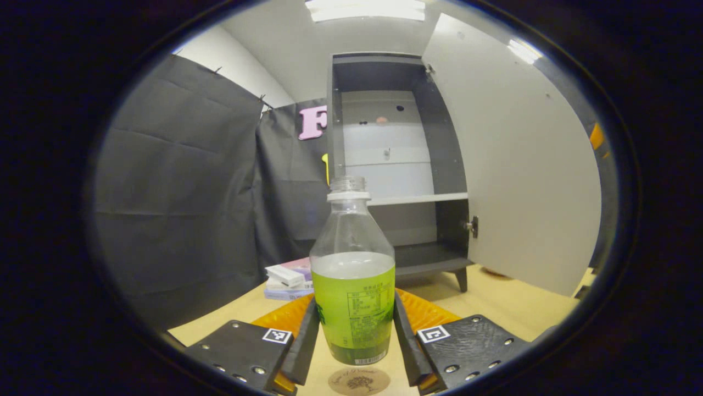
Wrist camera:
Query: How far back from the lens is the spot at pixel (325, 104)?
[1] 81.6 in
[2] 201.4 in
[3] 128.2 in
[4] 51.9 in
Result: [4] 51.9 in
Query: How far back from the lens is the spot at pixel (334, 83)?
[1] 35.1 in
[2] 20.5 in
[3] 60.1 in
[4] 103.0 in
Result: [2] 20.5 in
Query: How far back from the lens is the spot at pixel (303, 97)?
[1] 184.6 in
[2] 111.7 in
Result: [2] 111.7 in
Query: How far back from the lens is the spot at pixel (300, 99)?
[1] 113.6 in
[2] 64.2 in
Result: [1] 113.6 in
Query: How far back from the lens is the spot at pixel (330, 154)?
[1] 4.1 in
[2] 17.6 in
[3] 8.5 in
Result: [2] 17.6 in
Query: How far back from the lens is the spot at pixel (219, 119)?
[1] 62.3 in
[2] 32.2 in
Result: [2] 32.2 in
